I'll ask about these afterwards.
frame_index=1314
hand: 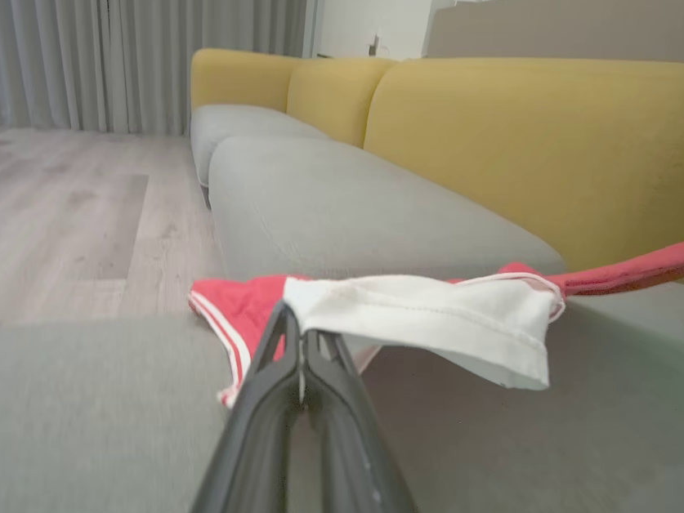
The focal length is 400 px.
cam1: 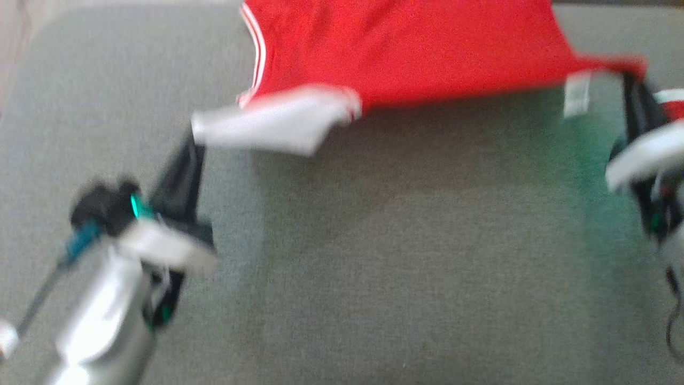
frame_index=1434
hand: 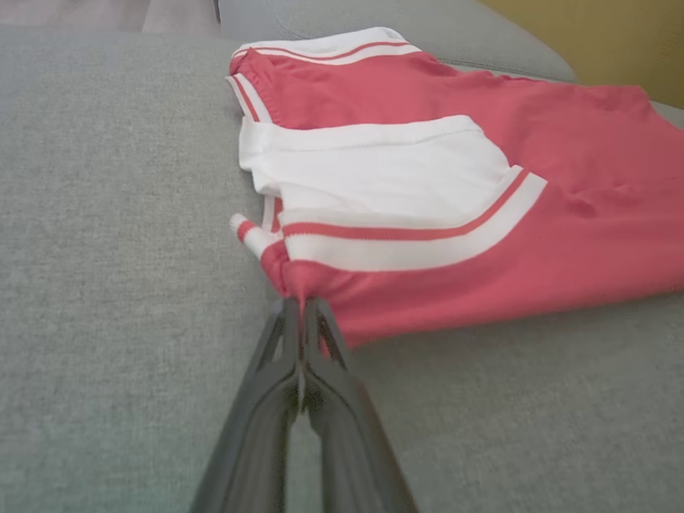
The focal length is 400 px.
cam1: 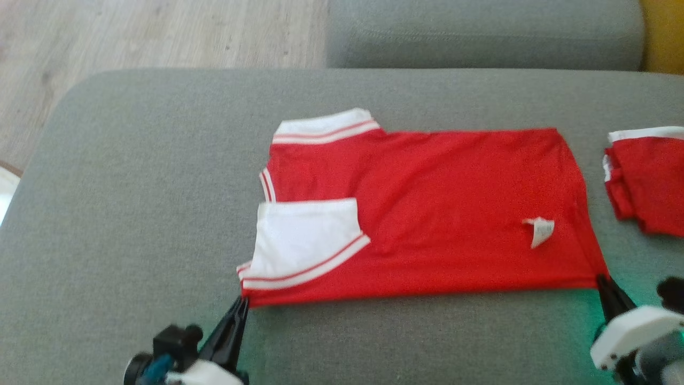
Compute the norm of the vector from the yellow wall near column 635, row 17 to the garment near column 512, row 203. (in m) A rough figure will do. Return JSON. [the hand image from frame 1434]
{"answer_m": 0.8}
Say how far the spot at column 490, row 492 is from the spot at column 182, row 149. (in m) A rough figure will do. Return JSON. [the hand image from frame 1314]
{"answer_m": 2.9}
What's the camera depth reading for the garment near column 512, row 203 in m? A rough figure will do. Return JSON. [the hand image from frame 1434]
{"answer_m": 0.2}
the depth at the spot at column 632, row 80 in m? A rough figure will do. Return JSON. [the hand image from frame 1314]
{"answer_m": 0.8}
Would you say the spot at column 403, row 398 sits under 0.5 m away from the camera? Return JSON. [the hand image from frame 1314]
{"answer": true}
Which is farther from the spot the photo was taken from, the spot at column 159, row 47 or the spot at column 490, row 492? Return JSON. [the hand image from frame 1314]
{"answer": "spot at column 159, row 47"}
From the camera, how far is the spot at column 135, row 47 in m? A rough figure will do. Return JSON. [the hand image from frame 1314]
{"answer_m": 2.9}
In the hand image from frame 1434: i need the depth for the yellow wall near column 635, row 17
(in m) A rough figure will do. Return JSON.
{"answer_m": 0.7}
